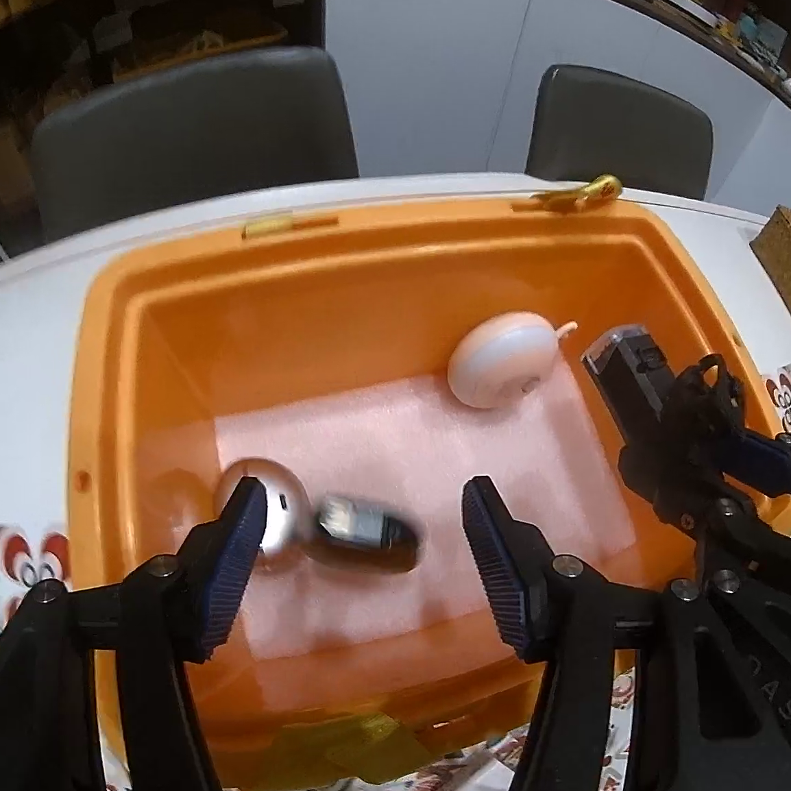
Not the length, the width: how wide is the pink round toy? A rough figure will do. 7 centimeters.
